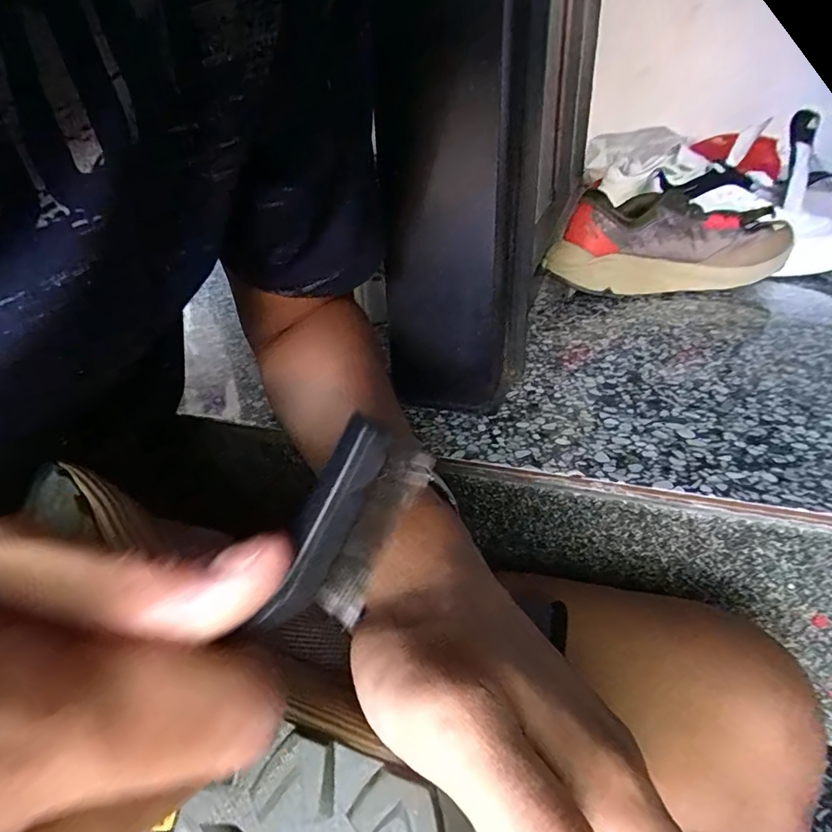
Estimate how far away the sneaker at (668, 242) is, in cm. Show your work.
Opposite edges: (552, 245), (794, 245)
Real size parallel to the image plane: about 28.9 cm
Apparent size = 794 - 552 = 242 px
Focal length: about 500 px
Distance from the camera = focal length * real size / apparent size = 500 * 28.9 / 242 = 59.7 cm
